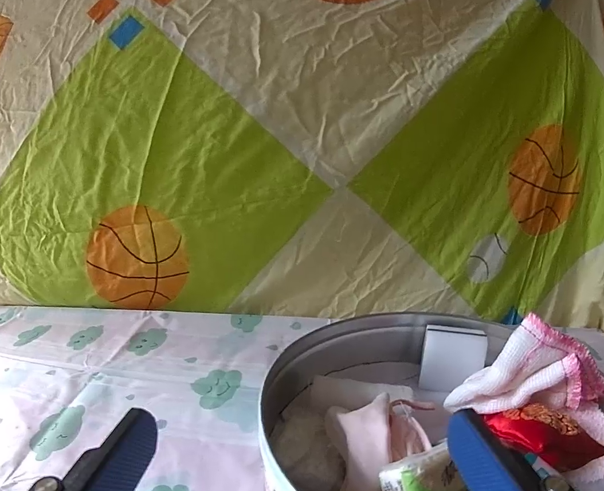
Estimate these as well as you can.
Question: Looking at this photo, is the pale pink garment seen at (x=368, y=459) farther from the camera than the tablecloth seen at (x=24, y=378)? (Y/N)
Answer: N

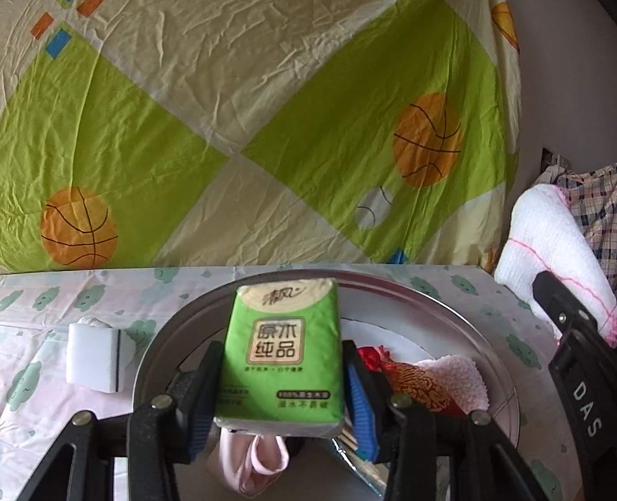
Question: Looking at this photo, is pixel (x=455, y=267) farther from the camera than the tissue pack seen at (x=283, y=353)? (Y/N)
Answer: Y

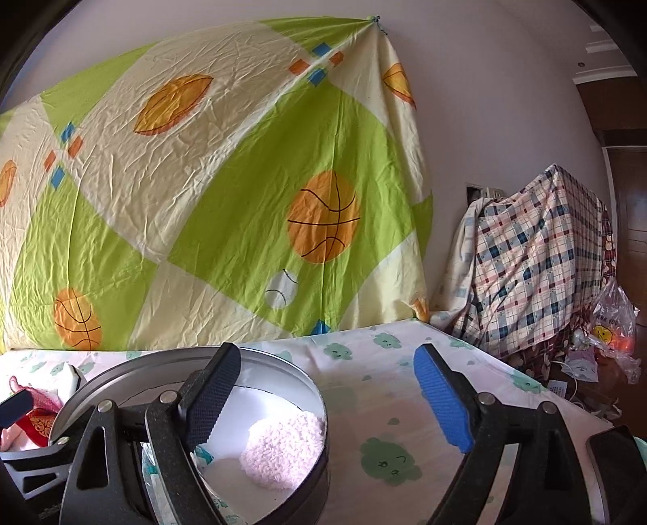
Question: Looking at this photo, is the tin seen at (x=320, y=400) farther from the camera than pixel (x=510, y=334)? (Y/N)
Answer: N

